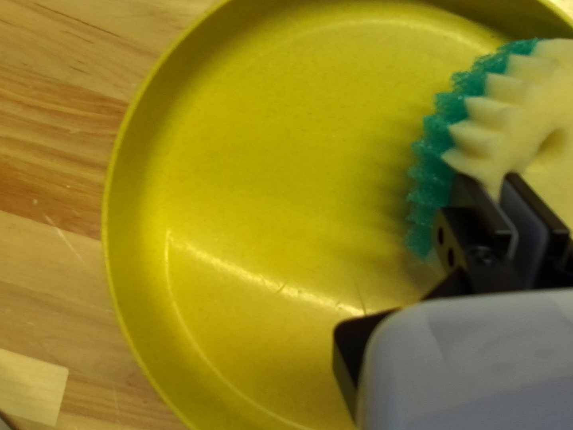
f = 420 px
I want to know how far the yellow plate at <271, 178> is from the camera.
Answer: 0.206 m
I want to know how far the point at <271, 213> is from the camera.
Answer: 0.208 m
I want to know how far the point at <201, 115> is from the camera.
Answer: 0.203 m
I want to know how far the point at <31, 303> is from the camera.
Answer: 0.225 m
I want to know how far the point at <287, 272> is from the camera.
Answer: 0.212 m
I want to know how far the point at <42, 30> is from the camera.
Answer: 0.205 m
